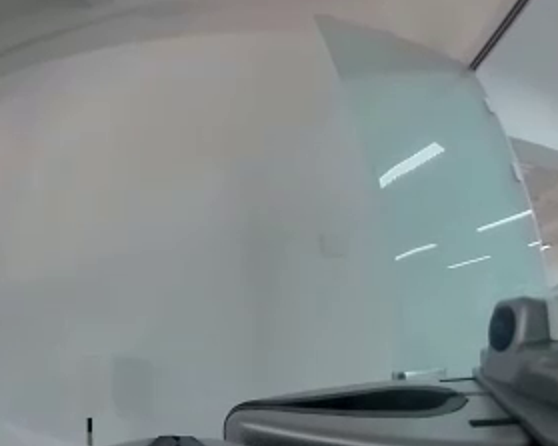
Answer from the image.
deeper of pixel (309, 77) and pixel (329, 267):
Pixel (309, 77).
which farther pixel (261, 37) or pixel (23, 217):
Pixel (261, 37).
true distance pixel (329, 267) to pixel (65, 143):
111.6cm.
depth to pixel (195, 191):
103.9cm.
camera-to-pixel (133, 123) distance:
109.8cm.
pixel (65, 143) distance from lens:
102.1cm.
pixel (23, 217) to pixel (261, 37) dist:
131.2cm.
